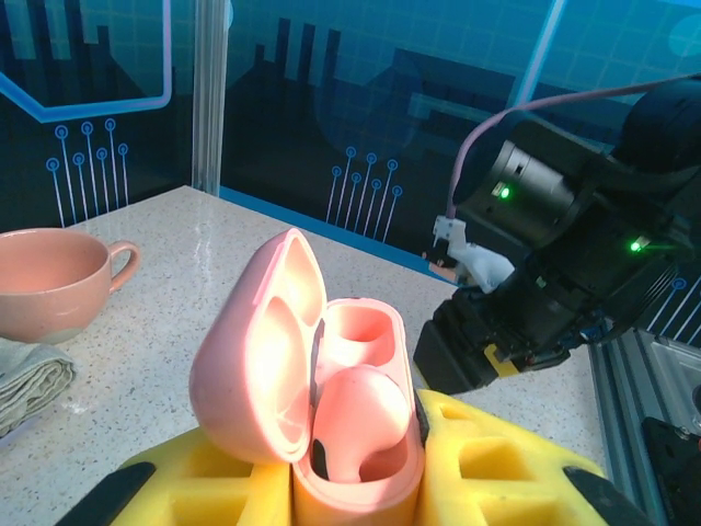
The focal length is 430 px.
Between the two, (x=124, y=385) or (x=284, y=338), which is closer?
(x=284, y=338)

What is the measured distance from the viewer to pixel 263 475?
0.061m

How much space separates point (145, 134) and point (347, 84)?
12.87 inches

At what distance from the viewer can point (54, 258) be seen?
16.97 inches

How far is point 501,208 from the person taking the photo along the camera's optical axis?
24.7 centimetres

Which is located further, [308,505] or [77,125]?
[77,125]

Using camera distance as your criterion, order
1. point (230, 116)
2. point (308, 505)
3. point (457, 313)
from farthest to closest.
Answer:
point (230, 116) > point (457, 313) > point (308, 505)

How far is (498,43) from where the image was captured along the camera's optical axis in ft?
1.853

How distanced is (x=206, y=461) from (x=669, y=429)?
0.546 m

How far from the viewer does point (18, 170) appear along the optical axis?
1.663 ft

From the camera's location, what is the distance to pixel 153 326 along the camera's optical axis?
0.449 m

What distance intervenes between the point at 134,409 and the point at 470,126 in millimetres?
548

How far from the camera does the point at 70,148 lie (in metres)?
0.559

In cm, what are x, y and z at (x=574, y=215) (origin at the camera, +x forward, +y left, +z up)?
(24.1, -12.8, 2.7)

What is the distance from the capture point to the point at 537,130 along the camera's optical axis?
232mm

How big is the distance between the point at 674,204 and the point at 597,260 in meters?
0.049

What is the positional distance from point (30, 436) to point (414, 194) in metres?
0.562

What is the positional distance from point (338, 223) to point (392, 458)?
0.700 meters

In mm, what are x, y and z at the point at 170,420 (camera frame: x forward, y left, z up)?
(357, 152, -133)

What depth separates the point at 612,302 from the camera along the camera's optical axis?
270mm

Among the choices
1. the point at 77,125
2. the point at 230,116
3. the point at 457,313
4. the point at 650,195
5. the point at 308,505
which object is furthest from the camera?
the point at 230,116

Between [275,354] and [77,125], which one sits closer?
[275,354]

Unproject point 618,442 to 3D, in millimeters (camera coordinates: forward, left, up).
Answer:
(436, -277, -186)
